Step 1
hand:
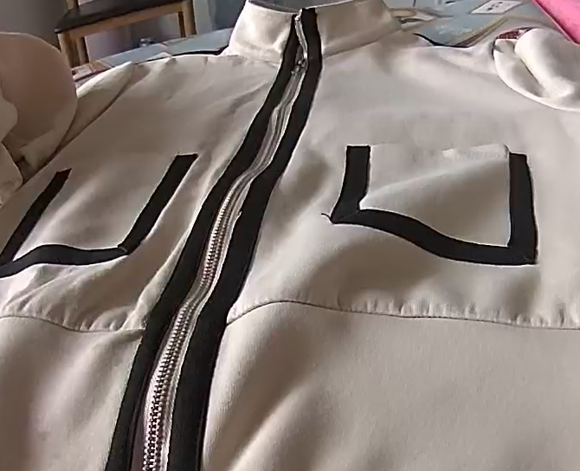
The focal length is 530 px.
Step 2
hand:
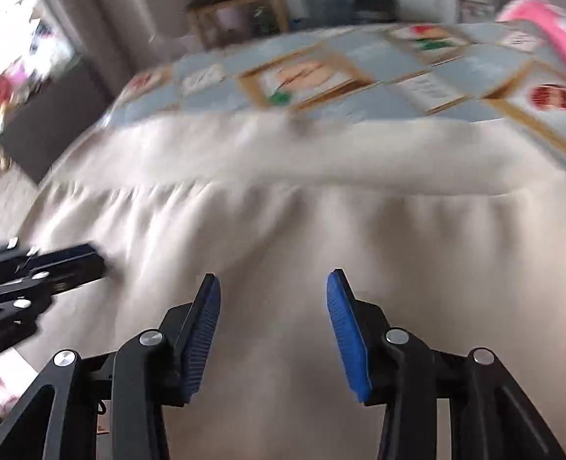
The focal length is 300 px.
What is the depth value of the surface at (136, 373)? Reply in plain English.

6 centimeters or so.

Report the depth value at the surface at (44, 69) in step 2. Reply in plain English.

About 92 centimeters.

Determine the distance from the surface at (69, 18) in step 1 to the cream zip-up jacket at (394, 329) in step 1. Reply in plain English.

Somewhere around 157 centimeters.

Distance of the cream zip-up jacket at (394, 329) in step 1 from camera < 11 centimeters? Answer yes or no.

no

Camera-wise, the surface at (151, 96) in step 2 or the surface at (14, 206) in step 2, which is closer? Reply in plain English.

The surface at (151, 96) in step 2 is in front.

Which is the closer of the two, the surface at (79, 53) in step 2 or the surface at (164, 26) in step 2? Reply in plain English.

The surface at (79, 53) in step 2 is nearer the lens.

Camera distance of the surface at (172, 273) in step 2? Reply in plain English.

16 centimeters, roughly.

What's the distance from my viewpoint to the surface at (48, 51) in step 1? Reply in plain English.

It's about 47 centimeters away.

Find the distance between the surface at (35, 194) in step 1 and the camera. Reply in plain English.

39 centimeters or so.

